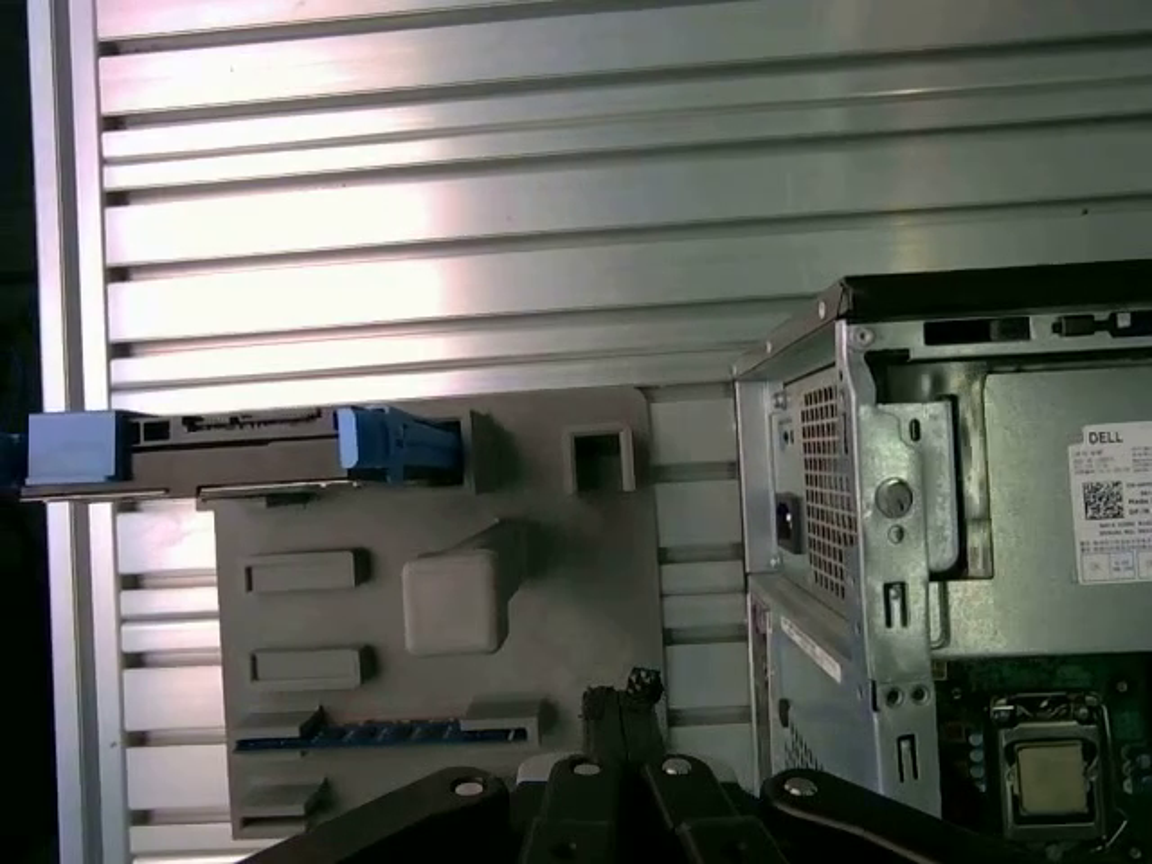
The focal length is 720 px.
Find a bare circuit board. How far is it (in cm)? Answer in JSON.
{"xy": [1046, 738], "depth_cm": 31.7}
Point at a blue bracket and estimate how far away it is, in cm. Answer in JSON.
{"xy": [389, 445], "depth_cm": 20.9}
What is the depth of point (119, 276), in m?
0.370
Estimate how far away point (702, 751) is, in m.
0.345
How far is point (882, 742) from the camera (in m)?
0.175
